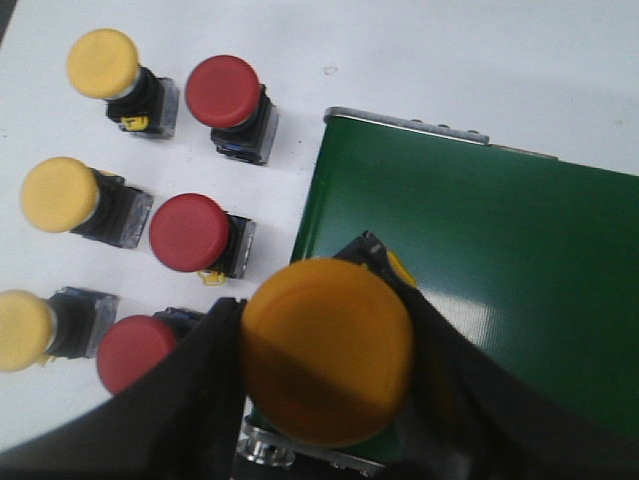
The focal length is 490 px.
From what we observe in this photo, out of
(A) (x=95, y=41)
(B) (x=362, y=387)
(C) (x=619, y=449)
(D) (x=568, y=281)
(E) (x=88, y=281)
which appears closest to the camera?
(C) (x=619, y=449)

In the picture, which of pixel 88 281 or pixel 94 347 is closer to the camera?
pixel 94 347

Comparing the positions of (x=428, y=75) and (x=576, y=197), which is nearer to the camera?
(x=576, y=197)

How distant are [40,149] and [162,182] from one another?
0.286 feet

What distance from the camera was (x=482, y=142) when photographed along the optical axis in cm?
23.4

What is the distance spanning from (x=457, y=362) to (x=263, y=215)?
0.757 ft

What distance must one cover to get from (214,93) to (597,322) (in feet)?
0.680

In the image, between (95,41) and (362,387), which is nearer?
(362,387)

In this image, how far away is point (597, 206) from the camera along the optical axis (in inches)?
8.89

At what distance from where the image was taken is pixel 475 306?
8.80 inches

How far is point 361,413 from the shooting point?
0.328 ft

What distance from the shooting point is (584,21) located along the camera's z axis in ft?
1.030

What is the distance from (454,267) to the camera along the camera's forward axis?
0.227m

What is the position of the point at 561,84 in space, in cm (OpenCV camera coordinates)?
(15.0, -8.3, 30.7)

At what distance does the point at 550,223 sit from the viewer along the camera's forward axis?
0.227 metres

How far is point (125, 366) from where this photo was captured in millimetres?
228

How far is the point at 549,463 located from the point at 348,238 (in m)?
0.176

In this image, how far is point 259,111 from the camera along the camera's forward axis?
27.6 centimetres

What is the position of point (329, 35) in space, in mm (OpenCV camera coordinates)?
(6, -121, 326)

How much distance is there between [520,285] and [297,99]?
17.9 centimetres

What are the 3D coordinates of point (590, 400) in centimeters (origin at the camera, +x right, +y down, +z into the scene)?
(11.7, 7.9, 21.3)

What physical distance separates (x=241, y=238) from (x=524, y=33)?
0.221m

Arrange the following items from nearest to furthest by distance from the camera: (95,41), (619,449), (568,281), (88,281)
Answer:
(619,449)
(568,281)
(95,41)
(88,281)
